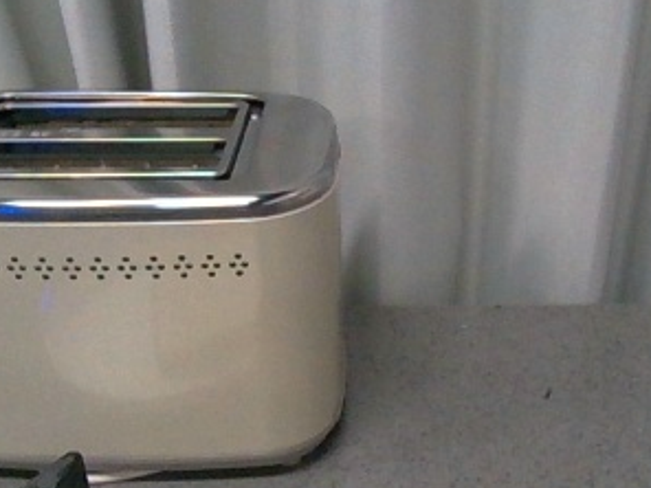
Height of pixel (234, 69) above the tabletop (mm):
177
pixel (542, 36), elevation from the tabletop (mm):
203
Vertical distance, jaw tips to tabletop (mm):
284
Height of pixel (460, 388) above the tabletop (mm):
0
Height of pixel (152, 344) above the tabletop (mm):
103
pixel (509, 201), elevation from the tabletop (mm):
74
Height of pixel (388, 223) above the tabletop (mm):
67
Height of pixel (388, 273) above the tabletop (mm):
24
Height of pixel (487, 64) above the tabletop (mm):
179
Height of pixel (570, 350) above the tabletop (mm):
0
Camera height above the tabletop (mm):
353
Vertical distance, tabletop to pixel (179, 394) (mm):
70
